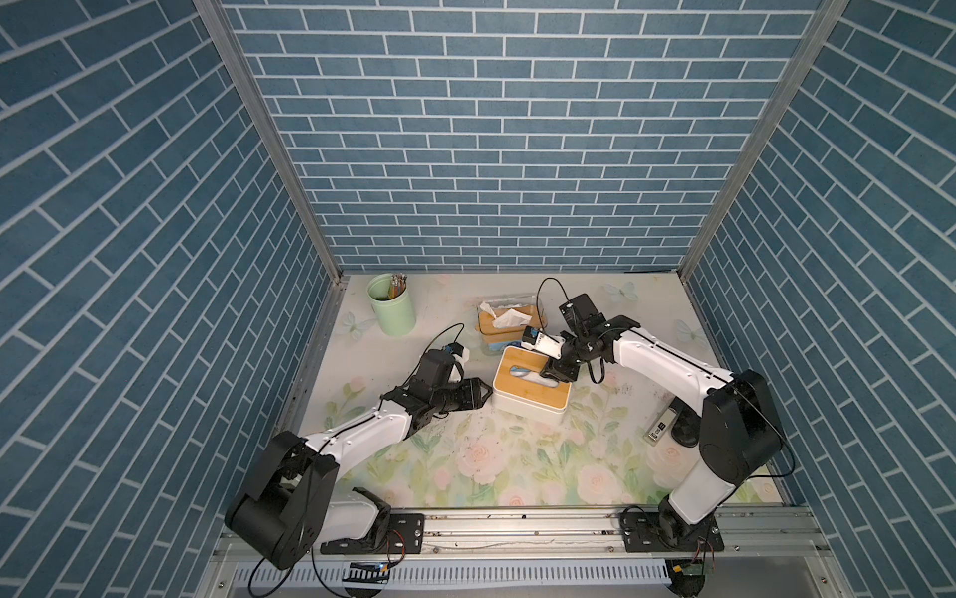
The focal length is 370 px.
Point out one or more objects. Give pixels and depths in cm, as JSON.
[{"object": "green pencil cup", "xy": [396, 315], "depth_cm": 98.3}, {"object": "small grey remote device", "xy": [656, 432], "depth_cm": 86.0}, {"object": "aluminium mounting rail", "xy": [778, 532], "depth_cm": 77.2}, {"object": "bundle of coloured pencils", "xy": [398, 282], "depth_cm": 96.0}]
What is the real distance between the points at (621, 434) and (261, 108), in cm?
113.9
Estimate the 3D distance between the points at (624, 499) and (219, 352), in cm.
90.2
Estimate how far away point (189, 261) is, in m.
0.672
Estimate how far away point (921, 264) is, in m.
0.571
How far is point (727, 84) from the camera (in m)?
0.828
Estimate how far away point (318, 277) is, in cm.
117.7
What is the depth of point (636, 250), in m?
1.215
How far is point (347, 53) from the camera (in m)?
0.775
